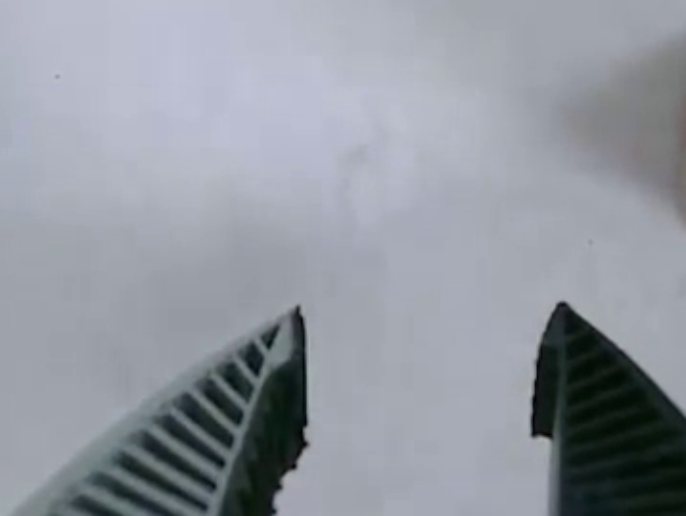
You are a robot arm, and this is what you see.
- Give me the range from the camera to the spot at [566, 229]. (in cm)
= 19.7
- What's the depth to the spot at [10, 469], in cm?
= 20.7
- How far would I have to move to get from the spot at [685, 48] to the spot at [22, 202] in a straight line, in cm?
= 16.6
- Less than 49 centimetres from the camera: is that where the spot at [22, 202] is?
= yep
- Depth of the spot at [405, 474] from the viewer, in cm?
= 19.4
